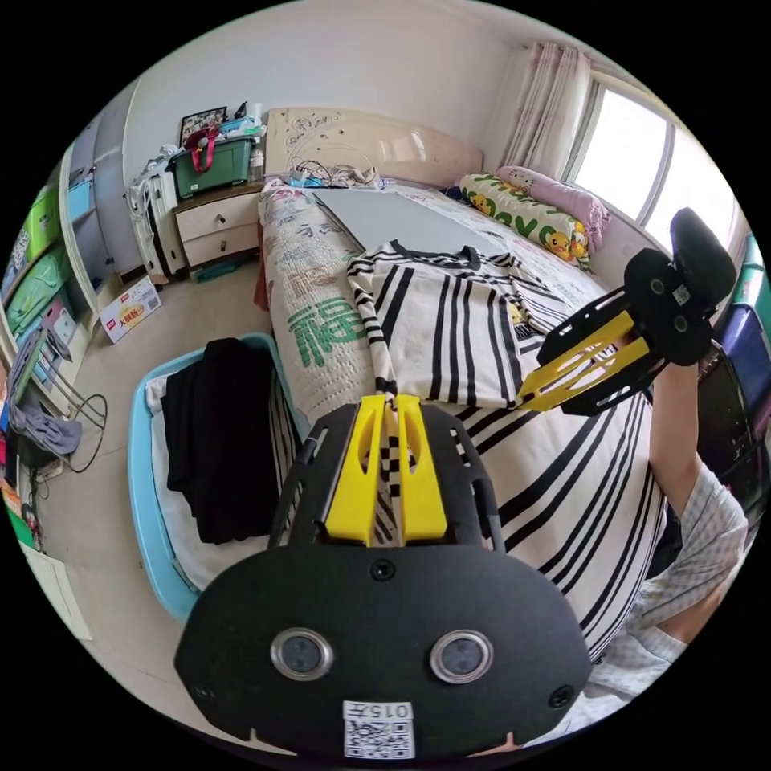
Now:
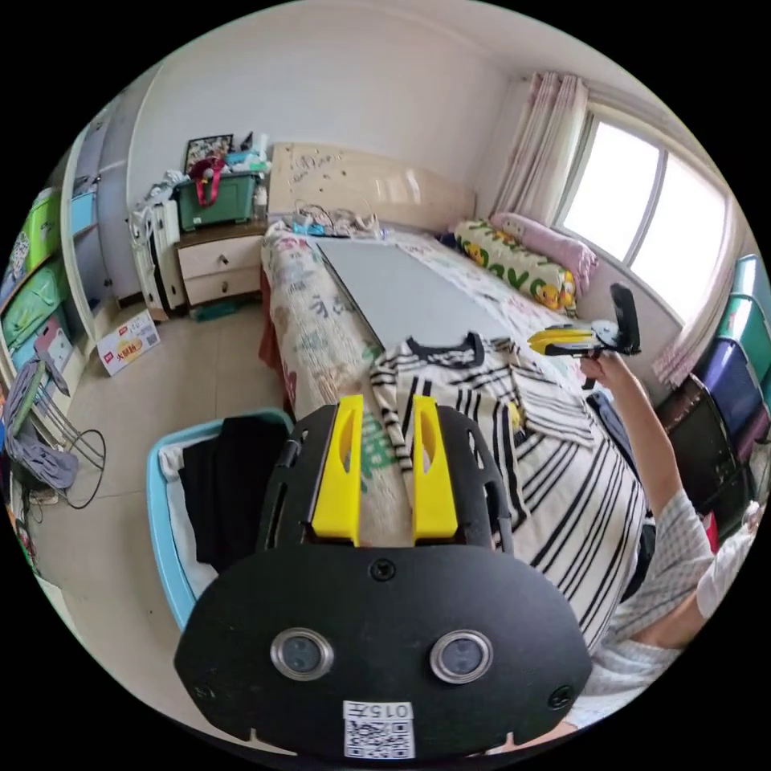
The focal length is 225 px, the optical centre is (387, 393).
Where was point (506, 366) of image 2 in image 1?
[506, 277]
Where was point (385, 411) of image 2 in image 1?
[358, 292]
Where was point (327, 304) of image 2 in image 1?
[314, 229]
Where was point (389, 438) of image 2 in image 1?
[358, 314]
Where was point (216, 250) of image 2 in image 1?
[213, 211]
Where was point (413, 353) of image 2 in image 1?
[396, 253]
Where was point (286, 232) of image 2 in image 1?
[282, 186]
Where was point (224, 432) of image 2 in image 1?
[206, 356]
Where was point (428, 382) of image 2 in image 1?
[410, 269]
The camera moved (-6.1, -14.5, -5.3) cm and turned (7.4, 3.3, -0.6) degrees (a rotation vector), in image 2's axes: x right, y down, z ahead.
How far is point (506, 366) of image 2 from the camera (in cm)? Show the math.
Match in image 1: (506, 277)
Lens distortion: too large to triangulate
Depth by eye ≈ 57.0 cm
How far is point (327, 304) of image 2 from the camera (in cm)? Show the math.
Match in image 1: (314, 229)
Lens distortion: too large to triangulate
Depth by eye ≈ 64.0 cm
